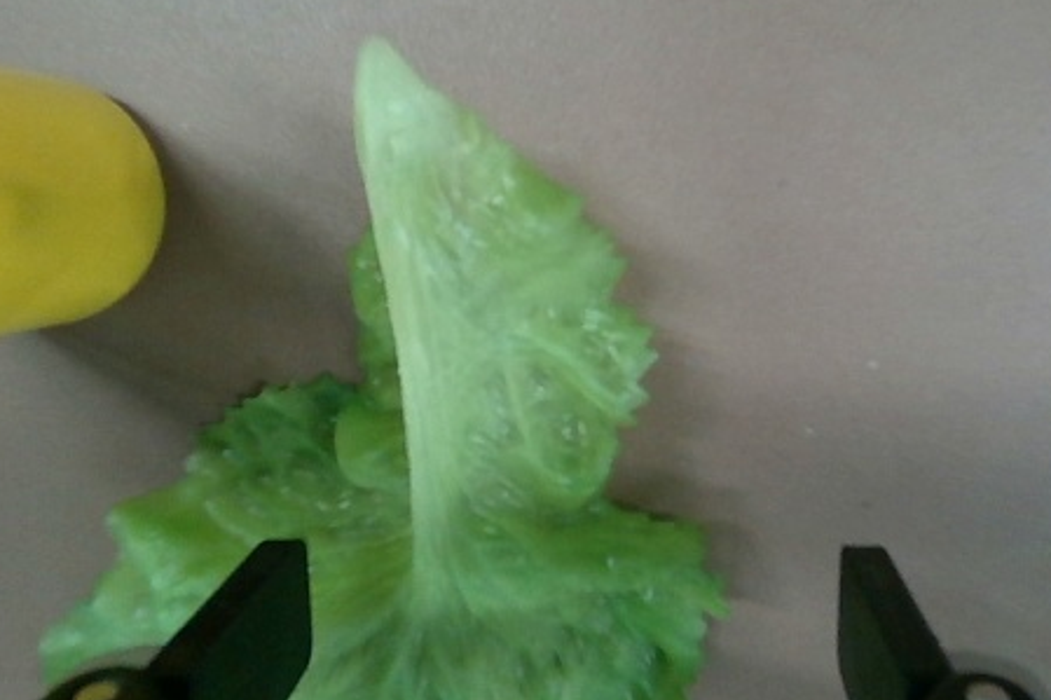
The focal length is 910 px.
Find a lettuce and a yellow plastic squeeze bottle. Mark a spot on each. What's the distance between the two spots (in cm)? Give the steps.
Lettuce: at (509, 621), depth ~ 16.3 cm
Yellow plastic squeeze bottle: at (24, 188), depth ~ 13.2 cm
Difference across the image ~ 10.2 cm
Depth difference = 16.3 - 13.2 = 3.1 cm
Distance = sqrt(difference across the image**2 + depth difference**2) = sqrt(10.2**2 + 3.1**2) = 10.7 cm
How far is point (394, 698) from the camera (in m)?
0.161
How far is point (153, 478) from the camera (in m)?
0.179
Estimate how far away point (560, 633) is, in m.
0.169
